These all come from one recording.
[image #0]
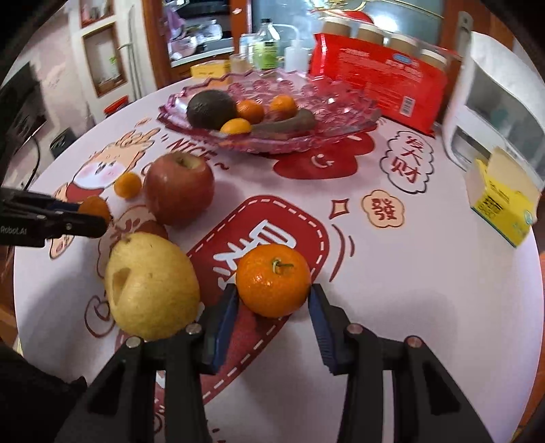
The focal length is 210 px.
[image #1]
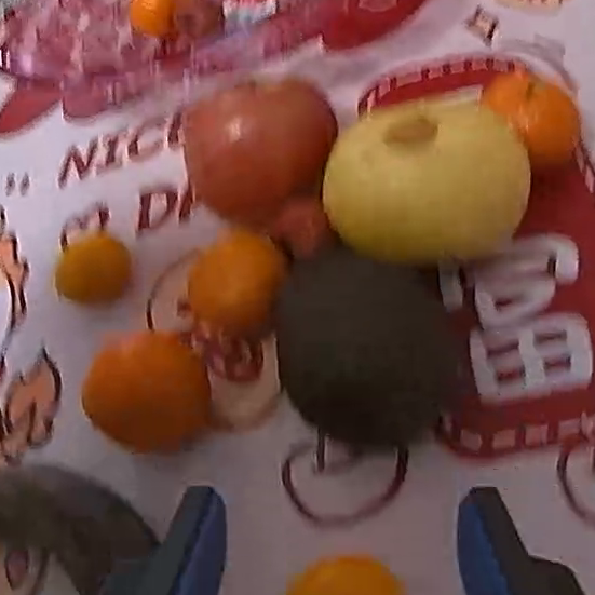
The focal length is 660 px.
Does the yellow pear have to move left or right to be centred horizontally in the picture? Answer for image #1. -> Left
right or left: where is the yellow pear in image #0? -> Left
